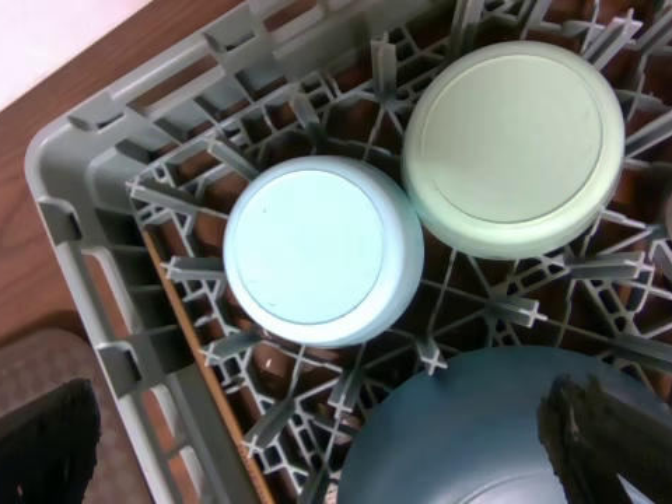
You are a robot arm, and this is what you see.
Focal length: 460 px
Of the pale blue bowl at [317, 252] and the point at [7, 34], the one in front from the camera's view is the pale blue bowl at [317, 252].
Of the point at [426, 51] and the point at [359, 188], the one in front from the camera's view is the point at [359, 188].
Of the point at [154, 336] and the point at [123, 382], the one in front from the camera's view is the point at [123, 382].
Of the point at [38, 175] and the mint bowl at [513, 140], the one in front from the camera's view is the mint bowl at [513, 140].
